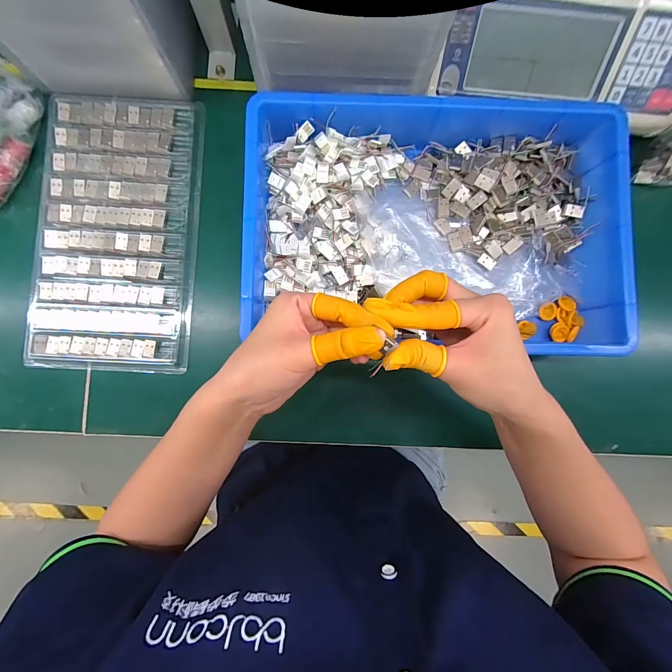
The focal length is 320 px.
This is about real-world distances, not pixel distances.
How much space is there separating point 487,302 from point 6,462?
169.7 centimetres

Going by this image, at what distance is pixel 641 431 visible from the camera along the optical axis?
358 mm

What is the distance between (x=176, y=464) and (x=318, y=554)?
12.4cm

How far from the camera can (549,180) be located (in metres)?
0.336

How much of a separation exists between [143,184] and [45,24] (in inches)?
6.72

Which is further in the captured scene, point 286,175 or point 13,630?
point 286,175

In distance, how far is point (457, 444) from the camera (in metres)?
0.338

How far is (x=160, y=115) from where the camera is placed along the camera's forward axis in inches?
13.59

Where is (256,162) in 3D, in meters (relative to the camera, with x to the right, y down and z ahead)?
(-0.074, -0.163, 0.297)

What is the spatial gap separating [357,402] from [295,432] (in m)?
0.074

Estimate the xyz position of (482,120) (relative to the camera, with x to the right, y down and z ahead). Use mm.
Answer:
(149, -219, 321)

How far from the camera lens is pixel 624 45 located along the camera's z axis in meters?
0.305

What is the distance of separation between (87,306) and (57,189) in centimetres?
13.1

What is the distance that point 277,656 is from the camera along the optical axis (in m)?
0.160

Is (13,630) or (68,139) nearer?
(13,630)

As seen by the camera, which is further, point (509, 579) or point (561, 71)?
point (561, 71)

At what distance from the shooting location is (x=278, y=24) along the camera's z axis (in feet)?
0.843

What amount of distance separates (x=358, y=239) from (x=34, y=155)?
0.363 m

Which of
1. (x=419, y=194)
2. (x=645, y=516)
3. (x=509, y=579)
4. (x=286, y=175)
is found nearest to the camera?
(x=509, y=579)

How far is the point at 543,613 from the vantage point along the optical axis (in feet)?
0.679

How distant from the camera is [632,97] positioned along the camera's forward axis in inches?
12.85

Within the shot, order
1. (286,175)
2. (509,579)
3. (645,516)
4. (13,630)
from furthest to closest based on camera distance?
(645,516) > (286,175) > (509,579) > (13,630)

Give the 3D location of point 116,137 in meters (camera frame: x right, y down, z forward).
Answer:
(-0.238, -0.216, 0.343)
